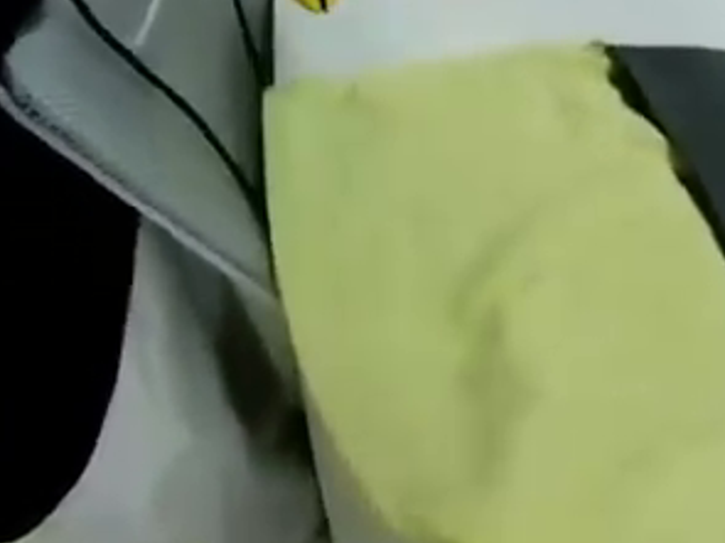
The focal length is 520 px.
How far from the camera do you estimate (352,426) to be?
0.200 meters

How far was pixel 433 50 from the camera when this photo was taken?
0.337 metres

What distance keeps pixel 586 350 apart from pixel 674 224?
0.100 meters

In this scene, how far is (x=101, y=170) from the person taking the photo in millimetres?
183

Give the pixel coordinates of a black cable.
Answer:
(180, 101)

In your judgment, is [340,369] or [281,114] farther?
[281,114]

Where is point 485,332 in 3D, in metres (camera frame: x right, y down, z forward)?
(0.053, 0.027, 0.222)

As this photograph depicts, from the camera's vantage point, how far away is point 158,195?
0.674ft

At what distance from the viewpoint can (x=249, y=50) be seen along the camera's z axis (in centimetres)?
37.0

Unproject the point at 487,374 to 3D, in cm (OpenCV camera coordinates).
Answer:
(5.1, 4.2, 20.5)

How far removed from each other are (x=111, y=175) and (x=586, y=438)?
0.714 ft

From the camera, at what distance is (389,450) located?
0.192 meters

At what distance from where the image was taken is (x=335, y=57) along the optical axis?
1.115 ft

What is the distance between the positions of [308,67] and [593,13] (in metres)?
0.234

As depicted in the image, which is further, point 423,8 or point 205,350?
point 423,8

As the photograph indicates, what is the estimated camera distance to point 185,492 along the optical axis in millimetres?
247

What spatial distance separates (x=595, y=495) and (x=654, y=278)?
11.7 cm

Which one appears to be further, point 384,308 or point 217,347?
point 217,347
